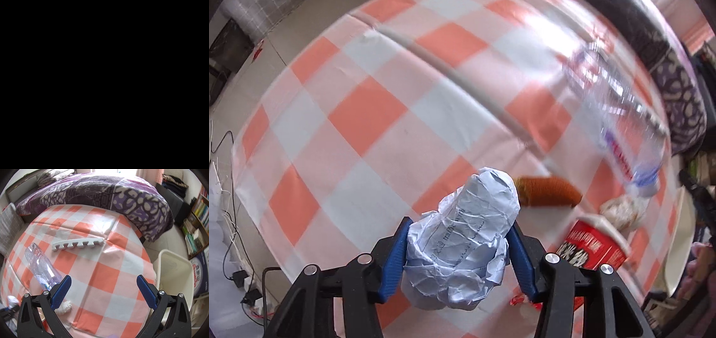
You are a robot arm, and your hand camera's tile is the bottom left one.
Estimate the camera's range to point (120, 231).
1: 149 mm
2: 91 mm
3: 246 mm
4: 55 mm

3

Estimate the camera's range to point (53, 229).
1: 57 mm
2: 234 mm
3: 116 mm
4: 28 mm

2

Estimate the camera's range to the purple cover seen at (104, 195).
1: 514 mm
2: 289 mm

2

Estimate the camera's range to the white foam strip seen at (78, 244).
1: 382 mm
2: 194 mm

2

